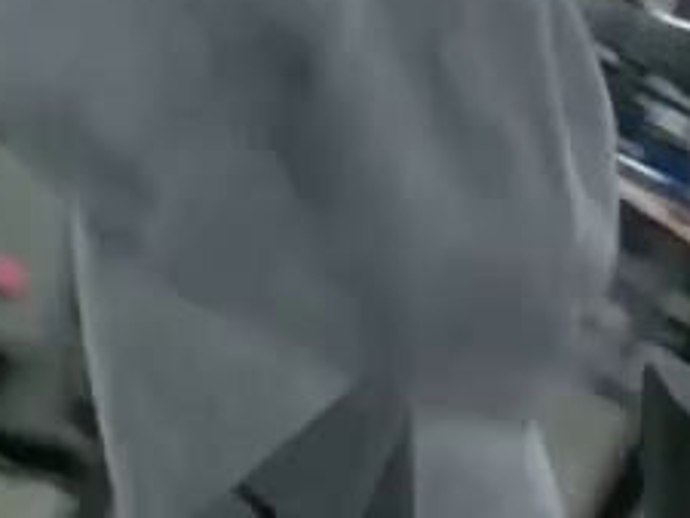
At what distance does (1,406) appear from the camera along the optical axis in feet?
3.351

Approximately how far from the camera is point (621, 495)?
0.729 meters

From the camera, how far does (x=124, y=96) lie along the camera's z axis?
0.137 metres

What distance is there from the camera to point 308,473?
0.258 ft

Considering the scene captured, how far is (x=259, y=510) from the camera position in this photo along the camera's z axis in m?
0.072

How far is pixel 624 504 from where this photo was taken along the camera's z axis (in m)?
0.731

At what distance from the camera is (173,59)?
0.138 meters

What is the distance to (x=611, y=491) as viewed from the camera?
0.733m

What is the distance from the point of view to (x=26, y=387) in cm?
104.6
